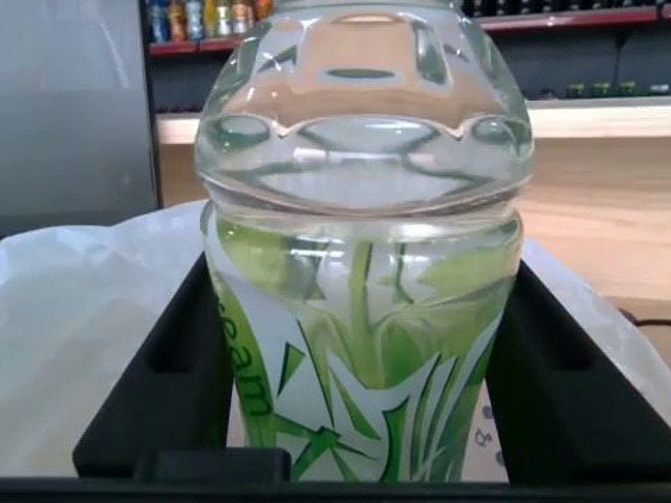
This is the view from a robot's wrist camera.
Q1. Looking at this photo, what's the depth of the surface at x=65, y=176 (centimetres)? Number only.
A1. 29.5

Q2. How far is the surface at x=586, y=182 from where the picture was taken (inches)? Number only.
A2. 14.1

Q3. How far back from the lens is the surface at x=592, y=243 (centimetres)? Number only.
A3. 37.5

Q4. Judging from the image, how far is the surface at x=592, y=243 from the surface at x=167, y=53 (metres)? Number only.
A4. 1.396

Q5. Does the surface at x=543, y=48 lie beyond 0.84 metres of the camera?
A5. yes

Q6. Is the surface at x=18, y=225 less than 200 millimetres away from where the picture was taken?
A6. no

